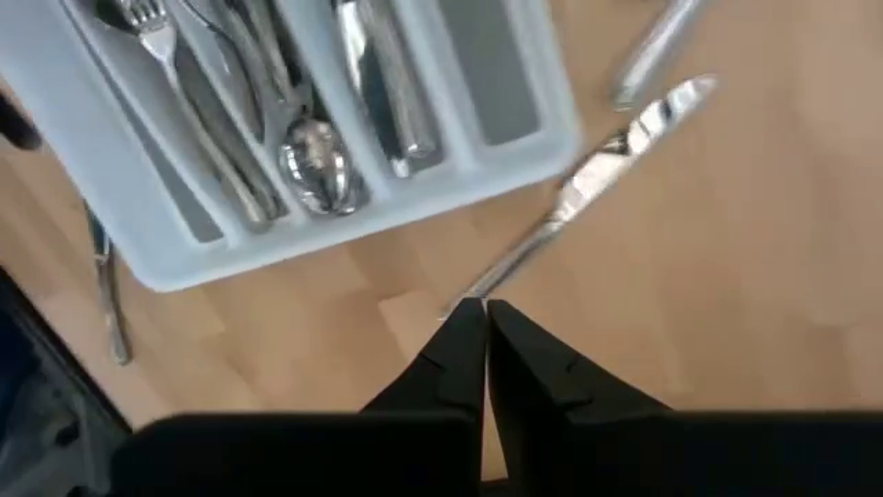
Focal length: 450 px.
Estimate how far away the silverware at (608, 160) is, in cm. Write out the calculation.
True size ≈ 19.6 cm
Edges: (460, 296), (702, 76)
Size in pixels = √((702 - 460)² + (296 - 76)²) = 327 px
Depth = focal length × true size / size in pixels = 450 × 19.6 / 327 = 27.0 cm
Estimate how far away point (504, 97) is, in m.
0.261
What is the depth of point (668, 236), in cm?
27.7
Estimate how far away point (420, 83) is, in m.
0.258
